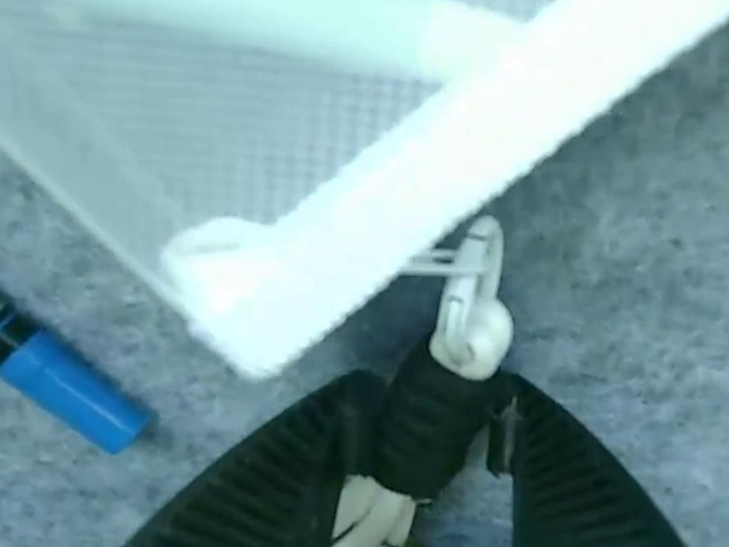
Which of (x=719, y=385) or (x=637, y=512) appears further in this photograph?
(x=719, y=385)

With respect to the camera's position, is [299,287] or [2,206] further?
[2,206]

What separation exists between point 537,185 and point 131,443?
0.093 metres

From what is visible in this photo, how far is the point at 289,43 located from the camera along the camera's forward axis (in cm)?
9.3

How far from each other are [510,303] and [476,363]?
0.016 m

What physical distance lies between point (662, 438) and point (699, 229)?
43 mm

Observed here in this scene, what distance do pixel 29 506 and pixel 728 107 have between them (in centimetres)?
15.3

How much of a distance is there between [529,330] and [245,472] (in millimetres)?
52

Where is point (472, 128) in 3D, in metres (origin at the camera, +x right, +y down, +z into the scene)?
(0.011, -0.015, 0.063)

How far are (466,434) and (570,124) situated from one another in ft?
0.194

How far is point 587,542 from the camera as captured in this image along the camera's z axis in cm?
8.1

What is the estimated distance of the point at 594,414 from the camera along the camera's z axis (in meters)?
0.118

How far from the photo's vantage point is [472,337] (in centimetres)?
9.6

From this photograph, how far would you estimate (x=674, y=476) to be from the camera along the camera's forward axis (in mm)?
122

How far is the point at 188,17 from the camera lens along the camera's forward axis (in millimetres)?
93

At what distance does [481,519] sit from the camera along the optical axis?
0.435 ft

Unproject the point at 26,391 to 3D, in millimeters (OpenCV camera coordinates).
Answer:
(-58, 20, 116)

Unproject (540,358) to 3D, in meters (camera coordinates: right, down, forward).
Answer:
(0.032, 0.015, 0.113)

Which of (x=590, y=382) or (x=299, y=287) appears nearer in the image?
(x=299, y=287)

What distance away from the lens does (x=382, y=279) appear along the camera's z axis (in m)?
0.069

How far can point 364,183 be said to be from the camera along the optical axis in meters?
0.066
